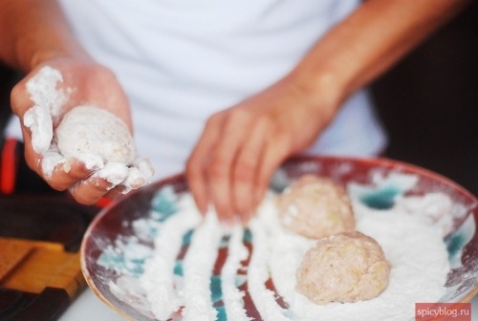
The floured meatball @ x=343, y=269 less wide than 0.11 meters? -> Yep
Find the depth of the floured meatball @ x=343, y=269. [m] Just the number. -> 0.669
